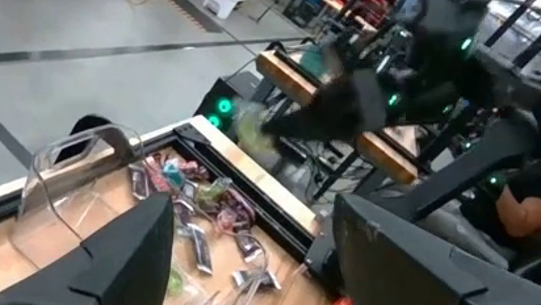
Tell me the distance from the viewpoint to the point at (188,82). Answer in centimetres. The depth is 335.7 cm.
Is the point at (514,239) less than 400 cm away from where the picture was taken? yep
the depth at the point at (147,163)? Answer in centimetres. 64.4 cm, roughly.
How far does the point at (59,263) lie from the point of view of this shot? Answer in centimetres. Roughly 6.5 cm.
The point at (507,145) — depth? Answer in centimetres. Around 65.8 cm.
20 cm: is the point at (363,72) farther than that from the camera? yep
